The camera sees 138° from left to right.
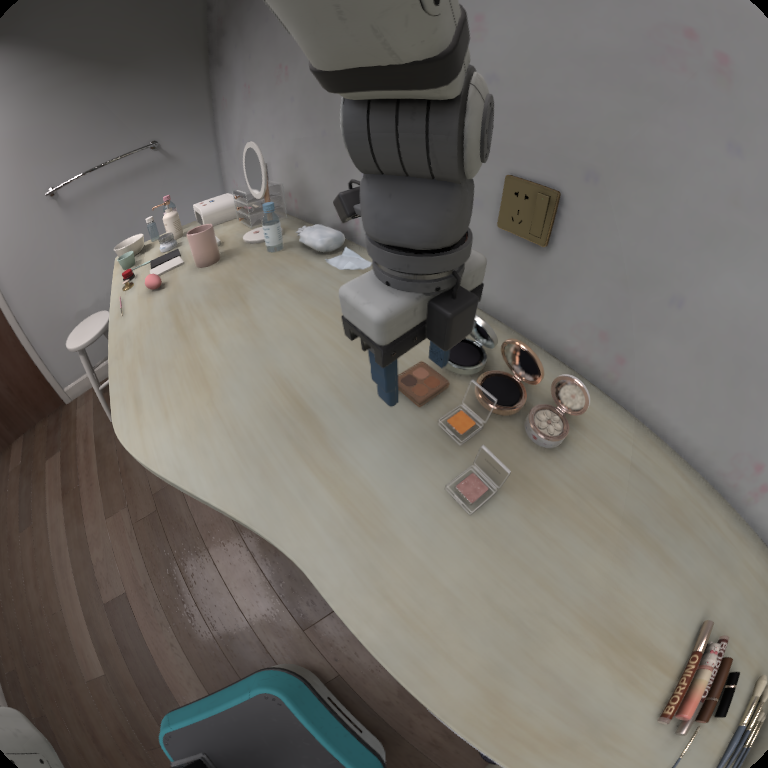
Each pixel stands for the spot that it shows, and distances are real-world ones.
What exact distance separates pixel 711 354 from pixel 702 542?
25.0cm

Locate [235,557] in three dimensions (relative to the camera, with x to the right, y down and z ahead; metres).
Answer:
(-0.507, 0.593, 0.900)

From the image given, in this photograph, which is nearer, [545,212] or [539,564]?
[539,564]

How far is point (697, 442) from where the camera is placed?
29.9 centimetres

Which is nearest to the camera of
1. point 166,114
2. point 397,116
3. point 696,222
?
point 397,116

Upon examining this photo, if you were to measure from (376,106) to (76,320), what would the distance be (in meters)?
2.009

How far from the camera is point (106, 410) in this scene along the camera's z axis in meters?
1.203

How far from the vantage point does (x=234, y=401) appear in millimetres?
397

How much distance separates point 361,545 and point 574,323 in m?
0.413

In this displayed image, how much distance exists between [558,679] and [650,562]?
6.87 inches

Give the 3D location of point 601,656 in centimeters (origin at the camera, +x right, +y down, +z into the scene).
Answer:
(21.4, 26.9, 17.9)

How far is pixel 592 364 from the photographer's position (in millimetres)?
416

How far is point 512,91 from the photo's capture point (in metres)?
0.279

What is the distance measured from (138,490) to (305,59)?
1607 millimetres

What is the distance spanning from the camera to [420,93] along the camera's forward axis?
9.1 cm

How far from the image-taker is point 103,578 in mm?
734

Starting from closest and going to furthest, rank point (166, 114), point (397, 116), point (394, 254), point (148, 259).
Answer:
point (397, 116) → point (394, 254) → point (148, 259) → point (166, 114)

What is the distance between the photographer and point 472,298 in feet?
0.668

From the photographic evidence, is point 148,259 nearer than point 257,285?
No

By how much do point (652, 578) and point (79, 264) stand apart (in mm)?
2206

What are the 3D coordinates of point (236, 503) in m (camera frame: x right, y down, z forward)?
(-0.158, 0.128, 0.301)

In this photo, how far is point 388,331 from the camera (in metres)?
0.196
